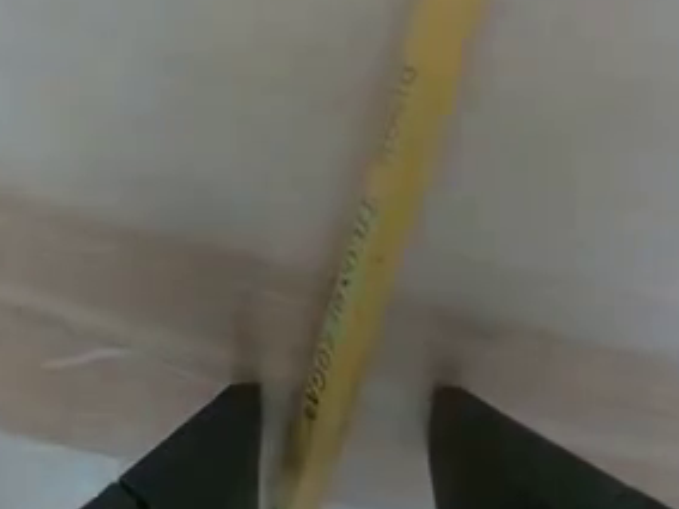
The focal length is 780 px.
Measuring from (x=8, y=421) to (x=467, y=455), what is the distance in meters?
0.060

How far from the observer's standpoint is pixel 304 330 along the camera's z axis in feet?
0.323

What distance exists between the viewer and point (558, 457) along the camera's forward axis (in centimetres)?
8.3

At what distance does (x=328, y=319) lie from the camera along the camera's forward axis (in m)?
0.098

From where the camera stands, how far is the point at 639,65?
8.9 cm

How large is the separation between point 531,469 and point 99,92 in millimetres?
62

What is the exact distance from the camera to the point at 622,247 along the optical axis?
0.320 feet

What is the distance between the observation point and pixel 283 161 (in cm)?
9.0

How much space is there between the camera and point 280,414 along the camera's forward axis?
0.103 metres

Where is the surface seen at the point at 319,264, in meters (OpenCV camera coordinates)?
(-0.003, 0.001, 0.095)

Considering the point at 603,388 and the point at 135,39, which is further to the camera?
the point at 603,388

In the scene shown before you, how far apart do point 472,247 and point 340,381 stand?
0.078 feet

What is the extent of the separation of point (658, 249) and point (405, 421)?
38 mm

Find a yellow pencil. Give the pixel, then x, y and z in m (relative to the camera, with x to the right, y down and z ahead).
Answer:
(378, 228), at (0.005, -0.003, 0.094)

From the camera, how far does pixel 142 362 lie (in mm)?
98

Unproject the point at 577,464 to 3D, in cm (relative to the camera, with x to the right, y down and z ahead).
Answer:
(2.4, 2.2, 8.1)

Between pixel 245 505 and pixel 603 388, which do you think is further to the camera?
pixel 603 388
